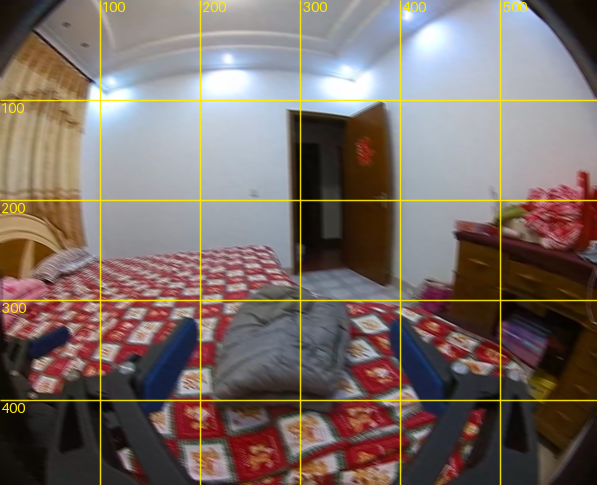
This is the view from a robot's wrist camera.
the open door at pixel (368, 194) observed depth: 2.4 metres
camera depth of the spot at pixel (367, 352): 0.4 metres
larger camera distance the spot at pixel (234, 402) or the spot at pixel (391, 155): the spot at pixel (391, 155)
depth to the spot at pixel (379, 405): 0.3 metres
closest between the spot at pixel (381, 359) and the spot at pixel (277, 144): the spot at pixel (381, 359)
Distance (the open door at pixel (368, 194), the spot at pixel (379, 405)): 2.4 metres
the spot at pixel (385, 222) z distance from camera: 2.2 metres
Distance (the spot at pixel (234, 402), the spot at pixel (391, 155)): 2.4 metres
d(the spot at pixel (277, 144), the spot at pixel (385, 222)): 1.5 metres
